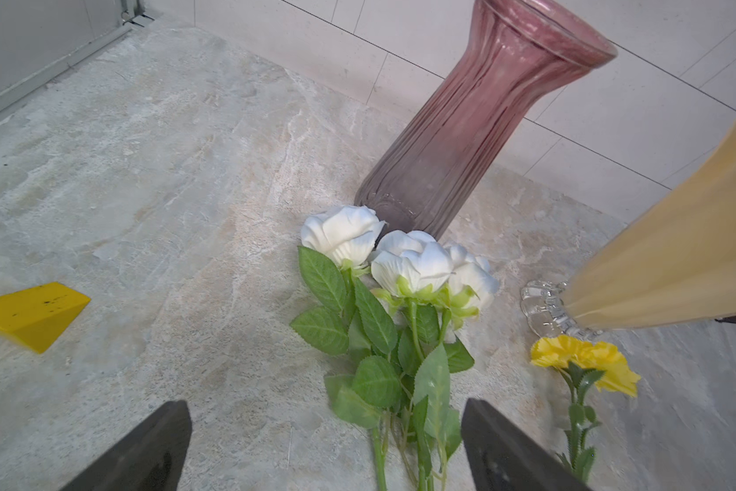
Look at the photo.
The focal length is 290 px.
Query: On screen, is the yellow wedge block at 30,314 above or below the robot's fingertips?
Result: The yellow wedge block at 30,314 appears above the robot's fingertips in the picture.
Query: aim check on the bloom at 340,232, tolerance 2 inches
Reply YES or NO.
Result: YES.
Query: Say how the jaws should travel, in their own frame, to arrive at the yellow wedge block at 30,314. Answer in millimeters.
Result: Move 175 millimeters to the left, 26 millimeters down and 74 millimeters forward.
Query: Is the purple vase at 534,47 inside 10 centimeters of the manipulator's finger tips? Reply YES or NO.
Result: NO.
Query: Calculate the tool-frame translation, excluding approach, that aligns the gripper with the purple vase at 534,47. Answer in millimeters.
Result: To line the gripper up with the purple vase at 534,47 in its own frame, it should move 129 millimeters to the right and 106 millimeters up.
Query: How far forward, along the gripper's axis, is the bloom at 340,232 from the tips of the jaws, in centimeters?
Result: 16 centimeters ahead.
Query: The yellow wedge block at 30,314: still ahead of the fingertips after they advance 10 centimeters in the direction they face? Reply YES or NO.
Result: NO.
